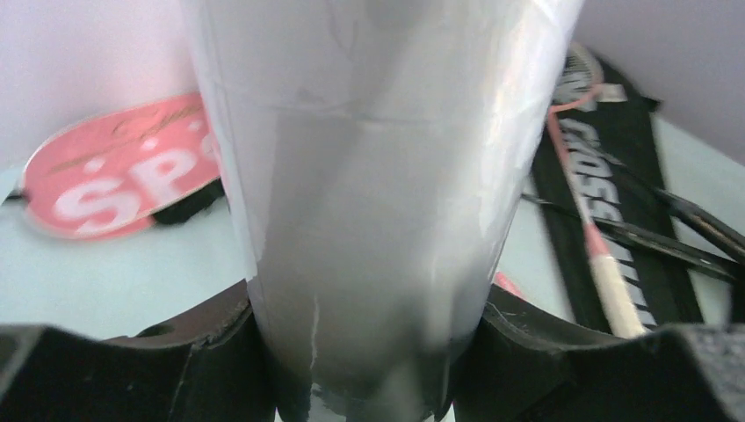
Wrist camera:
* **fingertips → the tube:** 10.9 centimetres.
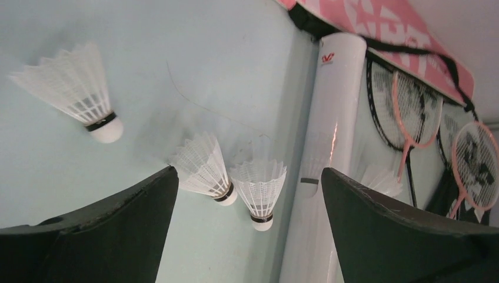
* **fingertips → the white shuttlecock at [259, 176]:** 13.0 centimetres.
